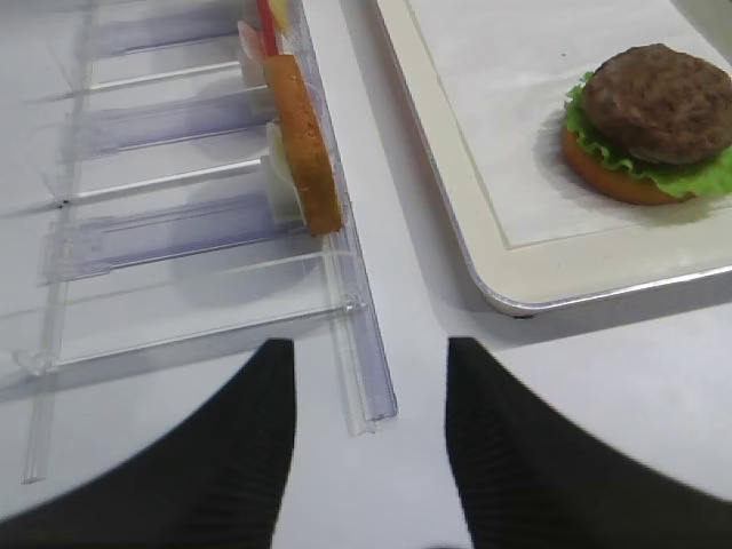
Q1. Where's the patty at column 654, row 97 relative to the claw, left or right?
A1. right

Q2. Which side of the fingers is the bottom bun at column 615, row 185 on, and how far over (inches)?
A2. right 5.8 inches

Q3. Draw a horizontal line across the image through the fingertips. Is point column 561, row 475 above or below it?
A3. below

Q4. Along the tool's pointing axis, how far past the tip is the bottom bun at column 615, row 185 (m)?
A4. approximately 0.219 metres

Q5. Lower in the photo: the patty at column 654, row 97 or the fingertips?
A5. the fingertips

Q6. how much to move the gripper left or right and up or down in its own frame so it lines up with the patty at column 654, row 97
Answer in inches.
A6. right 6.7 inches / up 1.2 inches

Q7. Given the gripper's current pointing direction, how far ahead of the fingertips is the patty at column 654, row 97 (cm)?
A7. approximately 23.5 centimetres

